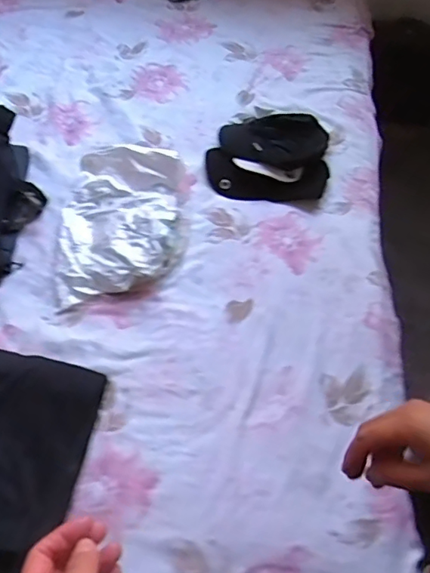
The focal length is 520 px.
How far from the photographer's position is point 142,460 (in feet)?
2.780

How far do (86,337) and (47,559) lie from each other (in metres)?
0.583

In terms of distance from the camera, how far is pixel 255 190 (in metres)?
1.165

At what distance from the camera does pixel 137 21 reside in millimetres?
1494

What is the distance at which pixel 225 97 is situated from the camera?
1.362m

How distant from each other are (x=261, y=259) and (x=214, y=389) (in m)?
0.302

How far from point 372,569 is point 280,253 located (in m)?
0.569

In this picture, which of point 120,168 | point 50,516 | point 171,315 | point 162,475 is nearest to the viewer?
point 50,516

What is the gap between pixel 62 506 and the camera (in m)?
0.768

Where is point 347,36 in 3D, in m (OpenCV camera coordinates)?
(0.439, -0.832, 1.674)

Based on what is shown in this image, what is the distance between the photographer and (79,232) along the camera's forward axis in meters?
1.045

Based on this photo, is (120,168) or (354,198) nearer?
(120,168)

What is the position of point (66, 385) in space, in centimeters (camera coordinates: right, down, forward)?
(-24.6, 16.1, 85.7)

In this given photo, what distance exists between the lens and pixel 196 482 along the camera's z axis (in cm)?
84.3

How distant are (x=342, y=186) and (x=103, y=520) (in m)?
0.872

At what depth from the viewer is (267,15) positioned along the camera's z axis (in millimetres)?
1599

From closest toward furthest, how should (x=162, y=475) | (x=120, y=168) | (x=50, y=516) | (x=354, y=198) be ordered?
(x=50, y=516), (x=162, y=475), (x=120, y=168), (x=354, y=198)

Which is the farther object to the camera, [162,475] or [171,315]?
[171,315]

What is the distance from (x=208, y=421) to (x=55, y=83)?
958 mm

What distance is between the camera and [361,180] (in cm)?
127.9

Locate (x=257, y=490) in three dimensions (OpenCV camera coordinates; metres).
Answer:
(0.065, 0.318, 0.852)

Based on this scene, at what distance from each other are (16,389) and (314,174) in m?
0.795

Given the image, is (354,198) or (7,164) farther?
(354,198)
